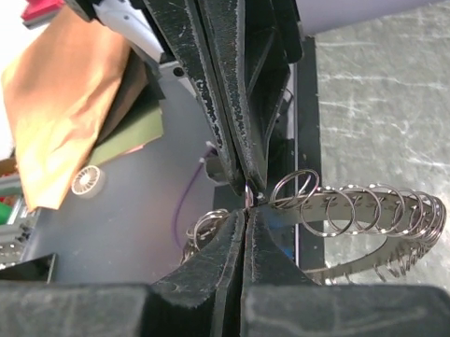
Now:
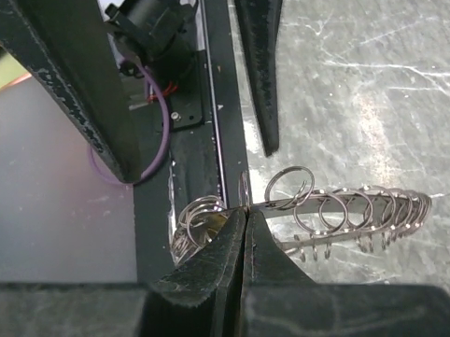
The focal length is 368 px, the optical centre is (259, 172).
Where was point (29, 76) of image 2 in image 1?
[141, 147]
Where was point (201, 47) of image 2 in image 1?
[290, 136]
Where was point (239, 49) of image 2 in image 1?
[325, 141]
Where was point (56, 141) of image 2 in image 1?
[151, 206]
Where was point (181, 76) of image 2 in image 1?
[269, 160]
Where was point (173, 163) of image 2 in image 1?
hidden
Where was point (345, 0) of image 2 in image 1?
[432, 104]
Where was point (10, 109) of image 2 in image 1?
[119, 174]
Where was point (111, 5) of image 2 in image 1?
hidden
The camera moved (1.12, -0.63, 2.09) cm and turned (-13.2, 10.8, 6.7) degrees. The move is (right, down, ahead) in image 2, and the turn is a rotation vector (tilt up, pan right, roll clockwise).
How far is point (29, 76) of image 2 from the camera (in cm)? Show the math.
Same point in image 1: (141, 147)
Lens distortion: small
Corrected for the turn = (141, 147) rotated by (13.2, -10.8, -6.7) degrees = (44, 73)
Shift in x = 44 - 29 = 15 px
Pixels from centre = 44 - 259 = -215 px
Depth = (focal length · move right - pixels from centre · move ahead) / shift = (368 · 1.12 - (-215) · 2.09) / 15 = (412.16 - (-449.35)) / 15 = 861.51 / 15 = 57.4 cm
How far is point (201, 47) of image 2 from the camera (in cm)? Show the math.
Same point in image 1: (290, 136)
Lens distortion: small
Corrected for the turn = (290, 136) rotated by (13.2, -10.8, -6.7) degrees = (210, 47)
Shift in x = 210 - 201 = 9 px, too small to triangulate
Estimated depth ≈ 53.2 cm
